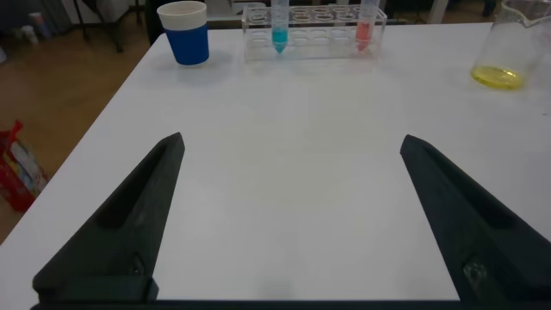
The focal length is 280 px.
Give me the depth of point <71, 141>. 58in
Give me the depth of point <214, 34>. 23in
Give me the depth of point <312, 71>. 18in
